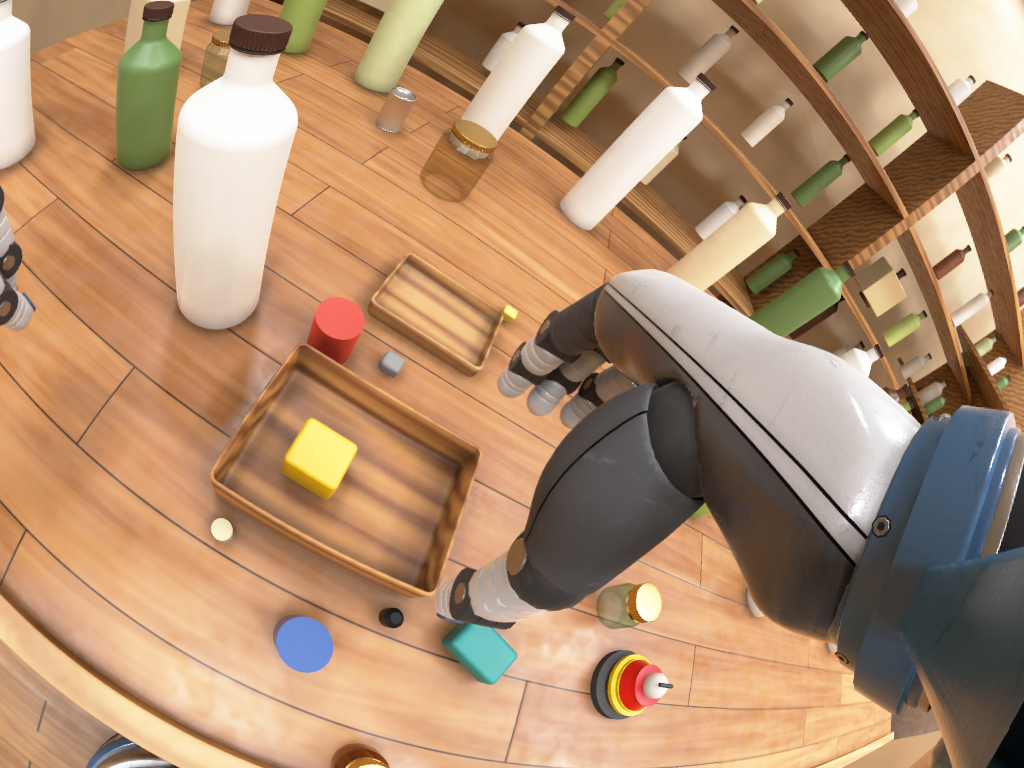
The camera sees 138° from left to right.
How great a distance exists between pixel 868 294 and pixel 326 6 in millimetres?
2867

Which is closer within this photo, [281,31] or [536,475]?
[281,31]

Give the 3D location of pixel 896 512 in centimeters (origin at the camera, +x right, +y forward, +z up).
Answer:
(6.5, 4.9, -2.2)

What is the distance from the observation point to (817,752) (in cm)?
61.7

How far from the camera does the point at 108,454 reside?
0.287 m

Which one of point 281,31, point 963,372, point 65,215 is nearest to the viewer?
point 281,31

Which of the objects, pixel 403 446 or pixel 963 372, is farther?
pixel 963 372

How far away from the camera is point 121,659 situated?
20.9 cm

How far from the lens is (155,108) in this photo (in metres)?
0.355

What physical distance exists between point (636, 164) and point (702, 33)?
4.924ft

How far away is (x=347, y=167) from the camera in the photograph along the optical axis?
67.1 cm

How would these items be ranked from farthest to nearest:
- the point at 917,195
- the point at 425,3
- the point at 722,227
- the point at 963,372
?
the point at 963,372 → the point at 917,195 → the point at 722,227 → the point at 425,3

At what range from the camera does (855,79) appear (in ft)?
4.219

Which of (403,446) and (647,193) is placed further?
(647,193)

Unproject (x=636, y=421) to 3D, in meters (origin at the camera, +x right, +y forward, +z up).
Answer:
(0.031, 0.101, -0.009)

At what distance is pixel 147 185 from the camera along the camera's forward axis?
42.1cm

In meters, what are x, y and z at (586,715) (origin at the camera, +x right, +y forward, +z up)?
(0.097, 0.432, -0.432)

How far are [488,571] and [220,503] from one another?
34.5cm

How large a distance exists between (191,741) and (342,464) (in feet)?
1.050

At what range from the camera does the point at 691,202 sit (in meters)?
2.156

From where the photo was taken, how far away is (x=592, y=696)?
0.448 meters

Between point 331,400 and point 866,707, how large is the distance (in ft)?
6.514

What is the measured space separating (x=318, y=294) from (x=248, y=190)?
0.246m
